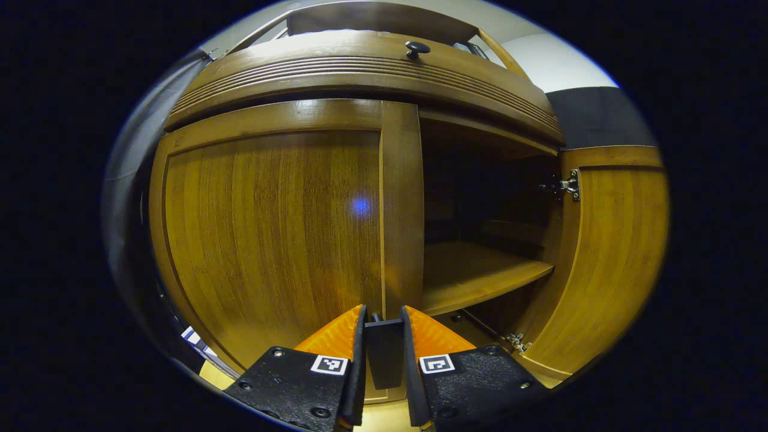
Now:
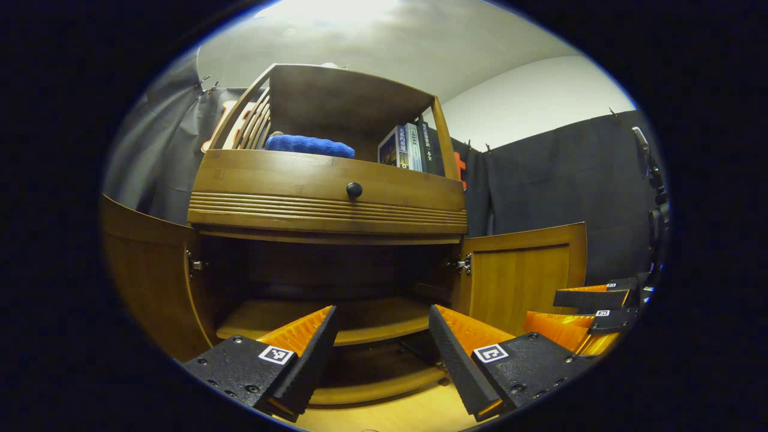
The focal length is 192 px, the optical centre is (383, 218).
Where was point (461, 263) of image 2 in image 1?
[563, 183]
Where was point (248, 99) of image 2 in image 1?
[264, 28]
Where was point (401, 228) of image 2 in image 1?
[495, 106]
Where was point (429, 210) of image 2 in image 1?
[521, 100]
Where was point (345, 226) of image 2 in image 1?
[411, 85]
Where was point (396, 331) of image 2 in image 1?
[485, 288]
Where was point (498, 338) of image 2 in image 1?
on the gripper
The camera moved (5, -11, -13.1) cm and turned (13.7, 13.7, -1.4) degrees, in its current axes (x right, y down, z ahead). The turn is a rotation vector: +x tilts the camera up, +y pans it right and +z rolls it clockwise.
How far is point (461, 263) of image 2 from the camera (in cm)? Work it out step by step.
Match in image 1: (563, 183)
Lens distortion: too large to triangulate
Estimated depth ≈ 38.3 cm
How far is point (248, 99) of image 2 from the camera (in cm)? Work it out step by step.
Match in image 1: (264, 28)
Lens distortion: too large to triangulate
Estimated depth ≈ 28.3 cm
